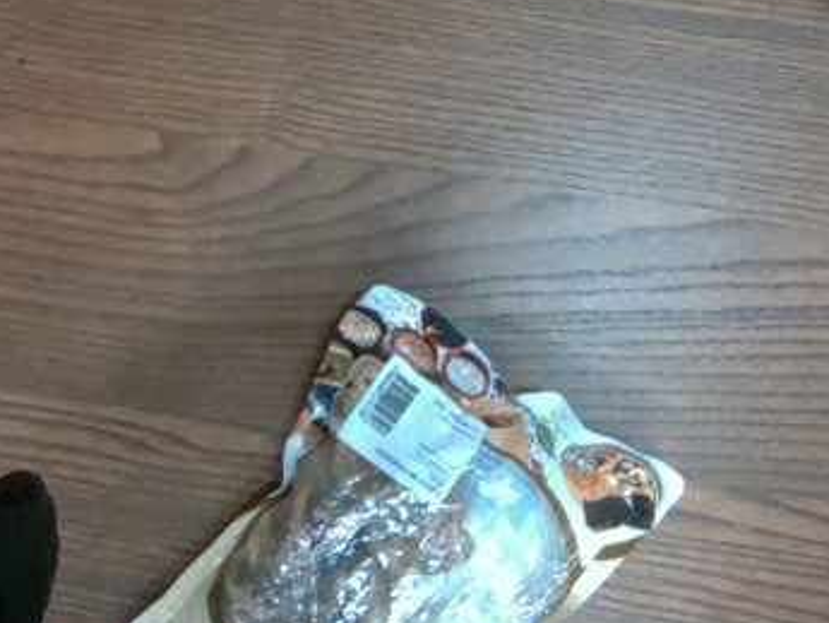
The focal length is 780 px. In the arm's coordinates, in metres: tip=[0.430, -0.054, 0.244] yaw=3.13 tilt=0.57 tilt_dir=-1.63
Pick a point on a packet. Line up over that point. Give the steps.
Packet: pixel (455, 515)
Going straight down, the gripper lands at: (435, 388)
Gap right in the picture ~ 0.009 m
Gap up in the picture ~ -0.050 m
Picture right, in the arm's axes = (cos(yaw), sin(yaw)) = (cos(3.13), sin(3.13)) = (-1.000, 0.012)
Picture up, in the arm's axes = (-sin(yaw), cos(yaw)) = (-0.012, -1.000)
Move = gap right * picture right + gap up * picture up = 0.009 * (-1.000, 0.012) + (-0.050) * (-0.012, -1.000) = (-0.008, 0.050) m
Target = tip + move = (0.430, -0.054) + (-0.008, 0.050) = (0.422, -0.004) m
Length of the move = sqrt((-0.008)**2 + 0.050**2) = 0.051 m
Already lined up (within 0.02 m)? 0.051 >= 0.02, so no
